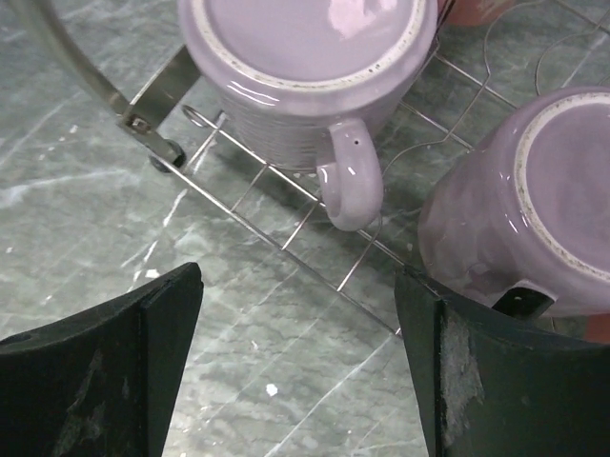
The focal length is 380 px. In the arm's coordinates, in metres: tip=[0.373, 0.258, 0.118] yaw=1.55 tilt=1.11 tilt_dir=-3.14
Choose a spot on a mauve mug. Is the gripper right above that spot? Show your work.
Mauve mug: at (308, 75)
Spot straight below the gripper: (314, 285)
Offset right in the image ≈ 0.003 m
Offset up in the image ≈ 0.067 m
Image right, in the arm's axes = (cos(yaw), sin(yaw)) = (cos(1.55), sin(1.55)) = (0.021, 1.000)
Image up, in the arm's axes = (-sin(yaw), cos(yaw)) = (-1.000, 0.021)
Move = offset right × image right + offset up × image up = 0.003 × (0.021, 1.000) + 0.067 × (-1.000, 0.021) = (-0.067, 0.004) m
Target = tip + move = (0.373, 0.258) + (-0.067, 0.004) = (0.306, 0.262) m
Length of the move = √((-0.067)² + 0.004²) = 0.067 m
Lined up (within 0.02 m)? 0.067 ≥ 0.02, so no
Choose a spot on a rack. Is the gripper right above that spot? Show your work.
Rack: at (140, 116)
Spot straight below the gripper: (314, 285)
Offset right in the image ≈ -0.094 m
Offset up in the image ≈ 0.087 m
Image right, in the arm's axes = (cos(yaw), sin(yaw)) = (cos(1.55), sin(1.55)) = (0.021, 1.000)
Image up, in the arm's axes = (-sin(yaw), cos(yaw)) = (-1.000, 0.021)
Move = offset right × image right + offset up × image up = -0.094 × (0.021, 1.000) + 0.087 × (-1.000, 0.021) = (-0.089, -0.092) m
Target = tip + move = (0.373, 0.258) + (-0.089, -0.092) = (0.284, 0.166) m
Length of the move = √((-0.089)² + (-0.092)²) = 0.128 m
Lined up (within 0.02 m)? 0.128 ≥ 0.02, so no
